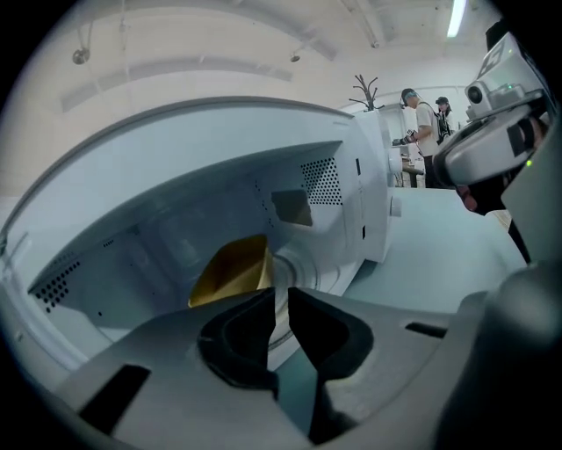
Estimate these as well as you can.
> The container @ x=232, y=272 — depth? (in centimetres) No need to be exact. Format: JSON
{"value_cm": 25}
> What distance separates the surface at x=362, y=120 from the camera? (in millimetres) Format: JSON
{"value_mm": 129}
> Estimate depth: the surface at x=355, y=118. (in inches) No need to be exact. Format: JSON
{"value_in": 5}
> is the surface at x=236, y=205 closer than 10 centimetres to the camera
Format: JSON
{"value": false}
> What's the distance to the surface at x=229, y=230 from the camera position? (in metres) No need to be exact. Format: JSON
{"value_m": 0.31}
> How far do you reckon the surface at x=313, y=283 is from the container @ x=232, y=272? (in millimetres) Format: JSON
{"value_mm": 164}
